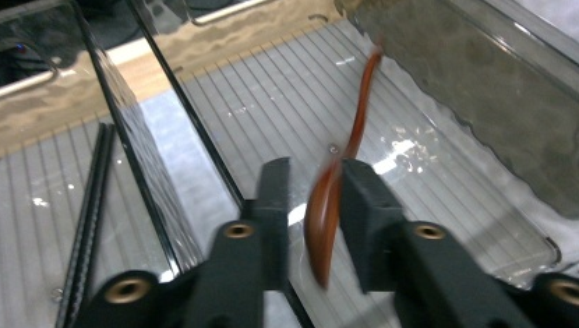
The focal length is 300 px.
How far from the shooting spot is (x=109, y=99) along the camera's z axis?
13.2 cm

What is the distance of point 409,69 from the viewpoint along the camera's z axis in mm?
226

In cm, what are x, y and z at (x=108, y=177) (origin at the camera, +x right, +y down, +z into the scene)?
(-11.7, 0.9, 19.5)

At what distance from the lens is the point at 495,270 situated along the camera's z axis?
17.0 centimetres

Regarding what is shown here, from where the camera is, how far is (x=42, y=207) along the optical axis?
186 millimetres

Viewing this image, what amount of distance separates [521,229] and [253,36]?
0.770ft

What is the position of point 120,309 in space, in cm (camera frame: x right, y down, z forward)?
(-3.0, 2.6, 5.3)

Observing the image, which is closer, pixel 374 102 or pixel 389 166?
pixel 389 166

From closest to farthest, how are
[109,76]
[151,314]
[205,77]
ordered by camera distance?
[151,314] → [109,76] → [205,77]

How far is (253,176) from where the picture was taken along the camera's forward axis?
0.653 ft

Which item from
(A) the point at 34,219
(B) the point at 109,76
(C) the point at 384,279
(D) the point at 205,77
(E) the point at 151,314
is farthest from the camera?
(D) the point at 205,77

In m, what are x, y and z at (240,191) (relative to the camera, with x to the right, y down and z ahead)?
(-0.031, 0.018, 0.194)

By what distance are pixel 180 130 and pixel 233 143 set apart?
4.0cm

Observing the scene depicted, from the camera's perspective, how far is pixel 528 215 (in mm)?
183

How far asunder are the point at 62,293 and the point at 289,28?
24.6 cm

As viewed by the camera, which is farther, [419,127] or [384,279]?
[419,127]

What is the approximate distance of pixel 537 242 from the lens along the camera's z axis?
17.7 cm

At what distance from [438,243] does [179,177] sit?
0.553 ft

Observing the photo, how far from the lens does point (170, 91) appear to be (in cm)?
23.0

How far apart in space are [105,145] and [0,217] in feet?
0.233

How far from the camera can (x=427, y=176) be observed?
0.646 ft

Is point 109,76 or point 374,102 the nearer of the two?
point 109,76

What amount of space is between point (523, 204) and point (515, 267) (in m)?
0.040
